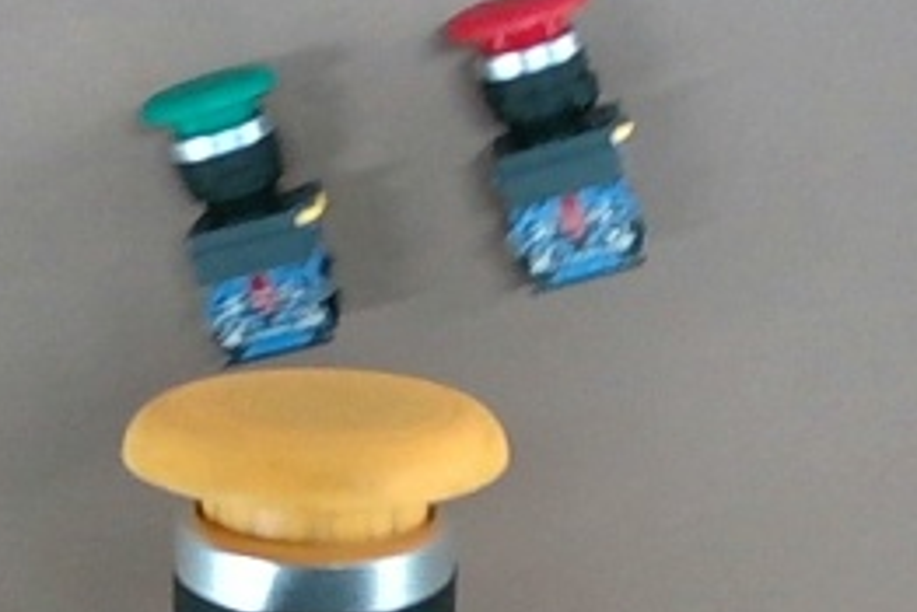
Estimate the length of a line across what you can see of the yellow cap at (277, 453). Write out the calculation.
True size ~ 3.9 cm
Opposite edges: (124, 441), (497, 472)
Size in the image = sqrt((497 - 124)**2 + (472 - 441)**2) = 374 px
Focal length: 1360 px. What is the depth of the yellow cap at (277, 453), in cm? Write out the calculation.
Distance from the camera = focal length * true size / size in the image = 1360 * 3.9 / 374 = 14.2 cm
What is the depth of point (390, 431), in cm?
14.1
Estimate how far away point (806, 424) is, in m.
0.41
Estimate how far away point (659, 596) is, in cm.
43.1
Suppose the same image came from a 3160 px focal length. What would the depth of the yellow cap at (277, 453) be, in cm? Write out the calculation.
Distance from the camera = focal length * true size / size in the image = 3160 * 3.9 / 374 = 33.0 cm
